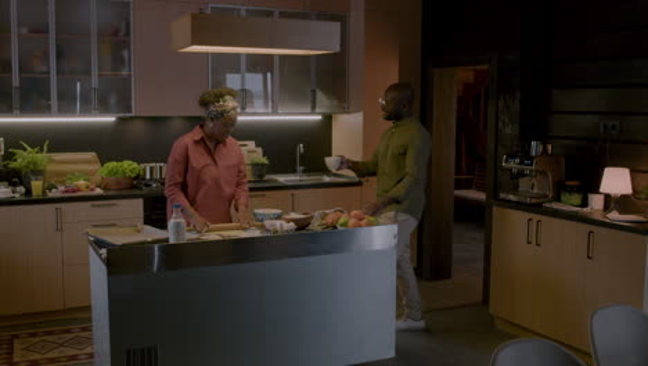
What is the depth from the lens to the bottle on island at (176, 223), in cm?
371.9
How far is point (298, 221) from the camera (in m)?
4.090
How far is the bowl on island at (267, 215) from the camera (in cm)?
415.4
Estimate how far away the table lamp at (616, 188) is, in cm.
467.2
